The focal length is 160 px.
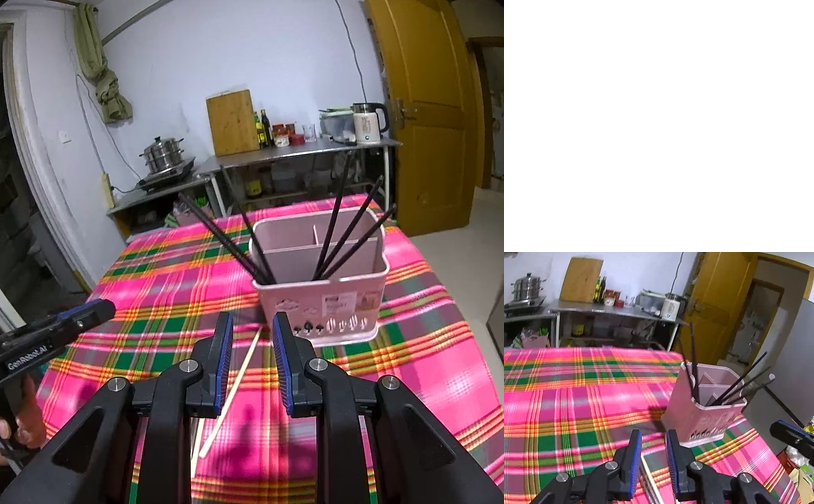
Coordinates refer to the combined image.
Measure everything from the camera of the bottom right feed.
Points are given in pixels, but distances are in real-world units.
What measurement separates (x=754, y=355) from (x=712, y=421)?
309.3 cm

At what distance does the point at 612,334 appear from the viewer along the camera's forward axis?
5.060ft

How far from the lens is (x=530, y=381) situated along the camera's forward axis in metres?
0.323

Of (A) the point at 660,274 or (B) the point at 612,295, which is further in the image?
(A) the point at 660,274

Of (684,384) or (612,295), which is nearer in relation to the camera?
(684,384)

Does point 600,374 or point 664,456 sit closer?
point 664,456

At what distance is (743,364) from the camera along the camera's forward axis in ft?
12.197

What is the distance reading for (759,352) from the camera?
266.9 centimetres

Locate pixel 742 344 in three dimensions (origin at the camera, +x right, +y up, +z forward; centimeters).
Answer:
(205.8, 85.6, 359.6)

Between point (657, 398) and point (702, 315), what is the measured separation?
1.460 m

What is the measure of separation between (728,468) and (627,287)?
167.6 centimetres

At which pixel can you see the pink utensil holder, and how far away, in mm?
[706,415], 272 mm

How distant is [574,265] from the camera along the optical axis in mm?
1066

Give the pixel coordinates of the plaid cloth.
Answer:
(551, 418)

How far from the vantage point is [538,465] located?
179 millimetres

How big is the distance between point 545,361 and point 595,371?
178mm

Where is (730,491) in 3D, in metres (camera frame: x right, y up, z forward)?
(0.036, -0.054, 0.060)

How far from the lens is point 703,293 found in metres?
1.441

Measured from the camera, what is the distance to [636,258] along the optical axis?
1.298m
